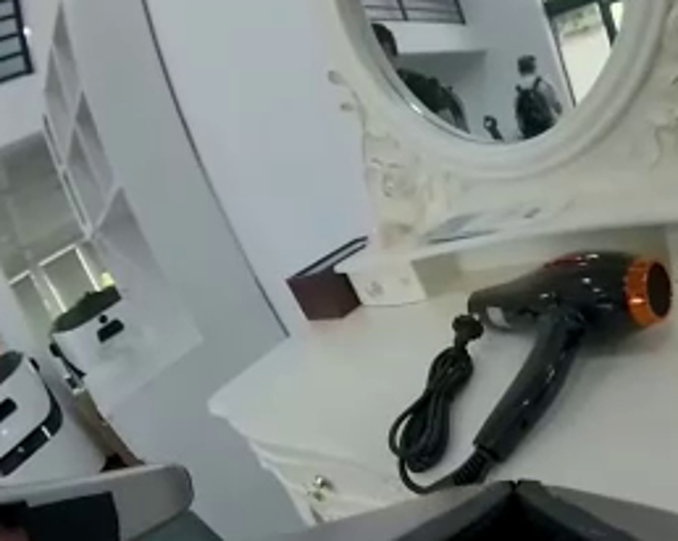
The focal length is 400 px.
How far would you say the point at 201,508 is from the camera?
47.30 inches

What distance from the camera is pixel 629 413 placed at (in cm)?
22.1

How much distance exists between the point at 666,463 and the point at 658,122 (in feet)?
1.31

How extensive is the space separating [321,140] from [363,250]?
25.9 centimetres

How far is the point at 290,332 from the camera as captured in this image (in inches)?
56.25

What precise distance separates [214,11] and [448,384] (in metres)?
1.05

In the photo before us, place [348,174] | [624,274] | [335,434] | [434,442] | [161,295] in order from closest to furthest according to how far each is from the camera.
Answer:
[624,274] < [434,442] < [335,434] < [348,174] < [161,295]

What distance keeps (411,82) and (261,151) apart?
503mm

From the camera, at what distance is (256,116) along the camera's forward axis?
3.269 feet

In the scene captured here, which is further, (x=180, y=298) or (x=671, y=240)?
(x=180, y=298)

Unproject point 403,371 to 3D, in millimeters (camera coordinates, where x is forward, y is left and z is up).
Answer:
(469, -72, -121)

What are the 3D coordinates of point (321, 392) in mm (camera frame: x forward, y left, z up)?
(538, 28, -159)

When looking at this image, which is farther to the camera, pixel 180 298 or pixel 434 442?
pixel 180 298

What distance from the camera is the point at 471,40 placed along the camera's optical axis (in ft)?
1.73

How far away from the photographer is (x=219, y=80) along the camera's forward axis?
3.472 feet

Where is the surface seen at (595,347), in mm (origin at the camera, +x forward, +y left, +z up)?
(308, -230, -74)

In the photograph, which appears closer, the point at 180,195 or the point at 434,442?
the point at 434,442

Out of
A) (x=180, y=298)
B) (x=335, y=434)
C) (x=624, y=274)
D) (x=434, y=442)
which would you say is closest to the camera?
(x=624, y=274)

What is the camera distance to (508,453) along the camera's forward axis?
254mm

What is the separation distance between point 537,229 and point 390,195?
13.29 inches

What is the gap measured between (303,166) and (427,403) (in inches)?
27.78

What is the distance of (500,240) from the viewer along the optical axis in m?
0.48

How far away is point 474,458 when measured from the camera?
25.7 centimetres
